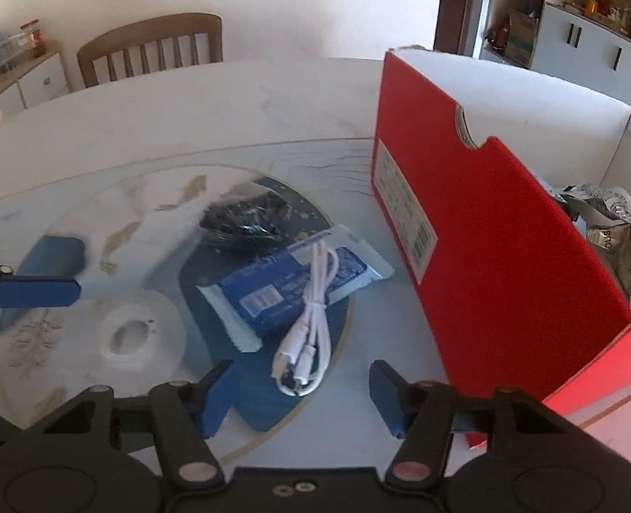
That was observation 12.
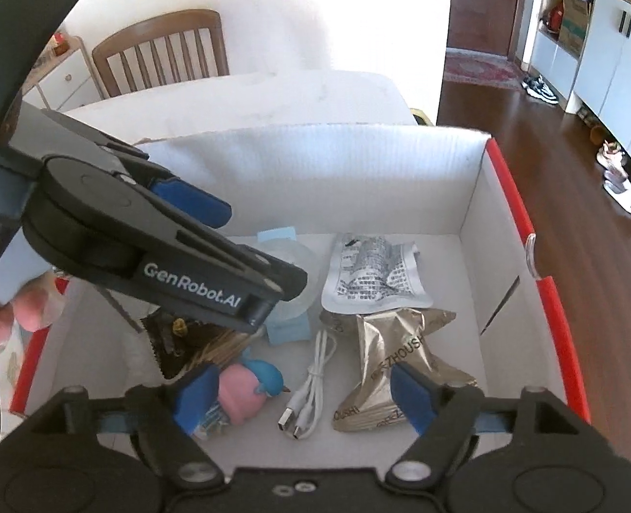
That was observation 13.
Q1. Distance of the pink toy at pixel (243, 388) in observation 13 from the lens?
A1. 198 mm

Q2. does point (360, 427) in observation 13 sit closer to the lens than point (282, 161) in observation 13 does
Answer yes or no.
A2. yes

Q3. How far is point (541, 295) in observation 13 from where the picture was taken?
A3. 144 mm

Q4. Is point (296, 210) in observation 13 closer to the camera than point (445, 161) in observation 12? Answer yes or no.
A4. no

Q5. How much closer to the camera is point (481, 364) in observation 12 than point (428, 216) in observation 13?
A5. 151 mm

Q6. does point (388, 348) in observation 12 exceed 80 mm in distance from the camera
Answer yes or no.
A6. yes

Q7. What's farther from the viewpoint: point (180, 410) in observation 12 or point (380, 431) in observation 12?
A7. point (380, 431) in observation 12

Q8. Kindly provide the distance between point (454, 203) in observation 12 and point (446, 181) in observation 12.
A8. 12 mm

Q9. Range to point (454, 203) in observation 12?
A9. 148 mm

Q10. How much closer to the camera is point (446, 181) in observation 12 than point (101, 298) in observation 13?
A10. 55 mm

